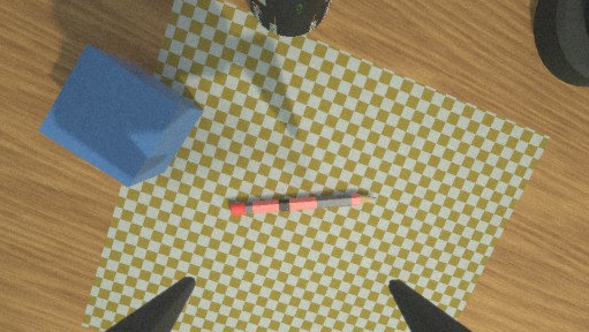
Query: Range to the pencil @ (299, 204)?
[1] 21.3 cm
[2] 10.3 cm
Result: 1
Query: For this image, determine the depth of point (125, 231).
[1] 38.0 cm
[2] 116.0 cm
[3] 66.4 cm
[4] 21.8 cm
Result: 4
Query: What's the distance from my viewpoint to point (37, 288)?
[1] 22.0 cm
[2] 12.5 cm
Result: 1
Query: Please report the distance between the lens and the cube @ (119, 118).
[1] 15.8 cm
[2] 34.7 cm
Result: 1
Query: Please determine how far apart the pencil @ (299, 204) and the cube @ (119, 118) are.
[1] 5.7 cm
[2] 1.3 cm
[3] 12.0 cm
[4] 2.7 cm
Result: 3
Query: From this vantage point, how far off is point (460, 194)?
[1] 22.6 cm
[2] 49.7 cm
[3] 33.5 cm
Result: 1
